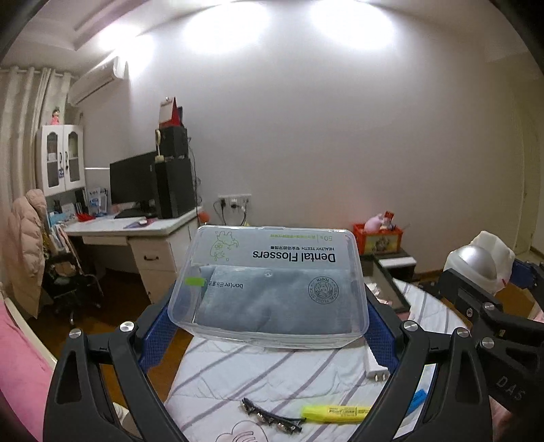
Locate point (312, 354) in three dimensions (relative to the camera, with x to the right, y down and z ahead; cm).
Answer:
(7.7, 21.8, 29.4)

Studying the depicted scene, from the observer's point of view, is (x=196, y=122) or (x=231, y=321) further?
(x=196, y=122)

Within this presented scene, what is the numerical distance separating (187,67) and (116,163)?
3.126ft

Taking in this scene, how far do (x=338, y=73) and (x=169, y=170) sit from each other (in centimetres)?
132.5

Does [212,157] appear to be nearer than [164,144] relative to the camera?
No

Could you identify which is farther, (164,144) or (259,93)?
(259,93)

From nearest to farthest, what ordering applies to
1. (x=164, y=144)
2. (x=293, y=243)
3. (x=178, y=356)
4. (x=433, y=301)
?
(x=293, y=243)
(x=433, y=301)
(x=178, y=356)
(x=164, y=144)

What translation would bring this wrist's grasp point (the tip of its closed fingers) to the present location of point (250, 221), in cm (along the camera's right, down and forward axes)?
(-11.8, -5.1, 138.3)

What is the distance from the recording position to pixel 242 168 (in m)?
1.412

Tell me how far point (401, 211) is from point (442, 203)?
0.471m

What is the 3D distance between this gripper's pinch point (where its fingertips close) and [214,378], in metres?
0.250

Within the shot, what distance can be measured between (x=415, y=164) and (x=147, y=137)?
2148 mm

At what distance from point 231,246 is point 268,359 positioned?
0.286 meters

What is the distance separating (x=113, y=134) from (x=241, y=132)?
1.256 metres

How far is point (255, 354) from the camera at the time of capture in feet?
0.997

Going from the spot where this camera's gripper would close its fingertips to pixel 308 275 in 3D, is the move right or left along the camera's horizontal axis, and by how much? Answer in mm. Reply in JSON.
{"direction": "right", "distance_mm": 19}

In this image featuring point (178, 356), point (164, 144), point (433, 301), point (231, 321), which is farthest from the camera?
point (164, 144)

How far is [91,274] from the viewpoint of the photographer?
1205 mm

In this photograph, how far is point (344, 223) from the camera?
145.1 centimetres

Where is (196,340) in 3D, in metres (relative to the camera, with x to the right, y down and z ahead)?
(-0.131, 0.218, 0.334)

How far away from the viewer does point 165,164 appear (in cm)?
110.8

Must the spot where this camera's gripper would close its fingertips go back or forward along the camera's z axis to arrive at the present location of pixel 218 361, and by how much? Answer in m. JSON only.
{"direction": "forward", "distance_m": 0.155}

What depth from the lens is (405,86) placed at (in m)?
1.099

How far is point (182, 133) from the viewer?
1220 mm

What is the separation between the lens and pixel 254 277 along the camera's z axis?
0.090m

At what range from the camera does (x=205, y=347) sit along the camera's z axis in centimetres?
31.6

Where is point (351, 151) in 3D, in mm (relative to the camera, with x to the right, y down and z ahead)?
(588, -500, 1307)
